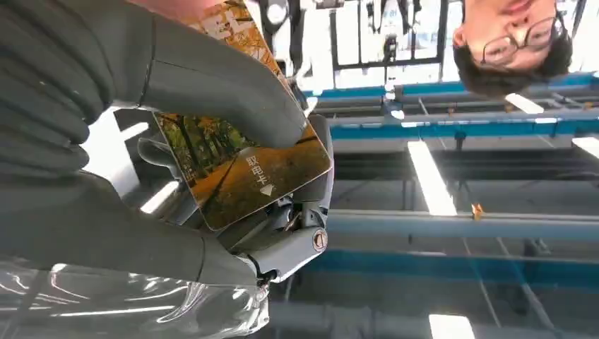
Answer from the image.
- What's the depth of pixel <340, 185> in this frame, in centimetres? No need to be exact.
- About 366 centimetres.
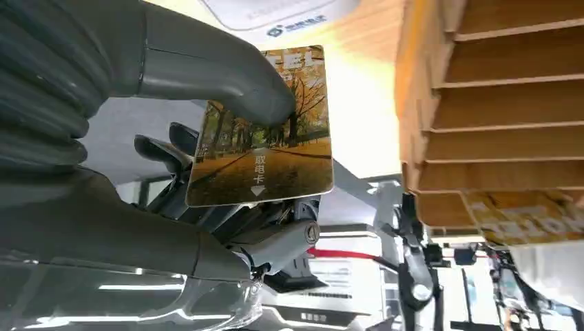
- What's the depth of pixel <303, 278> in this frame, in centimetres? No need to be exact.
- About 137 centimetres.
